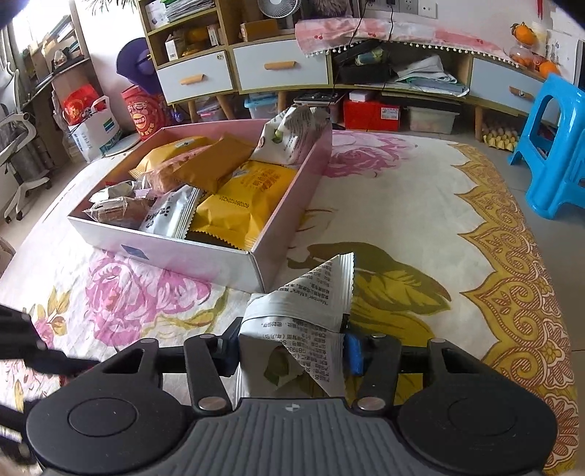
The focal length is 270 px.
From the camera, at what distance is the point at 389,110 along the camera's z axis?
89.6 cm

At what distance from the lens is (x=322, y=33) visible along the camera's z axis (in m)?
0.71

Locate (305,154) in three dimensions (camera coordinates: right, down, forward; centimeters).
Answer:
(1.0, -9.8, 24.4)

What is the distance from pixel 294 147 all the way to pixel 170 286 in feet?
0.53

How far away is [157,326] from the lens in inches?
7.00

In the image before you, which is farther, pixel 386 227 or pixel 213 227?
pixel 386 227

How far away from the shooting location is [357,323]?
0.16m

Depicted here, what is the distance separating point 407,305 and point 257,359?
0.357ft

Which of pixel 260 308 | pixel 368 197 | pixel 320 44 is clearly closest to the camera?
pixel 260 308

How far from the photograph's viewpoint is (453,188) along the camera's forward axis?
0.776ft

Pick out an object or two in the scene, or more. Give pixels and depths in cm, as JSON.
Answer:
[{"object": "white pouch", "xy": [311, 315], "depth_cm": 11.0}, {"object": "pink box", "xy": [205, 256], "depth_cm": 16.9}]

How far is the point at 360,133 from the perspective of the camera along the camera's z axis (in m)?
0.32

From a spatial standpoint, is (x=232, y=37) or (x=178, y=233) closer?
(x=178, y=233)

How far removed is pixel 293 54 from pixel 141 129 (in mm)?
935

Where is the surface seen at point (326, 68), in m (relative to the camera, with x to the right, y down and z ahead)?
(0.120, -0.704, 0.820)

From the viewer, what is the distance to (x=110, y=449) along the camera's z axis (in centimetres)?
3.4

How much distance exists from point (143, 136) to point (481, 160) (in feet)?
5.14

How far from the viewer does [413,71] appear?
29.89 inches
